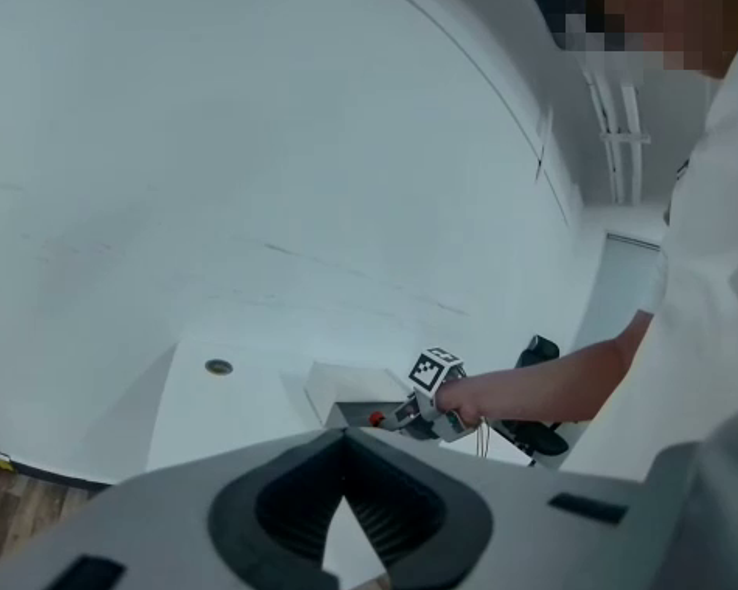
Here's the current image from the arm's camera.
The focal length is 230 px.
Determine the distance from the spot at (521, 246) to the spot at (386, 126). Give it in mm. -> about 1015 millimetres
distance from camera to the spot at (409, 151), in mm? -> about 697 millimetres
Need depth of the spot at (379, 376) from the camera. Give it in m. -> about 0.577 metres
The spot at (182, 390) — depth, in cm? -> about 32.1 centimetres
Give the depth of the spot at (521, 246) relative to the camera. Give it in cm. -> about 122.3 centimetres
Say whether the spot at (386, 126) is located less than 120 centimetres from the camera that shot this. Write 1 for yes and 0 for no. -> 1
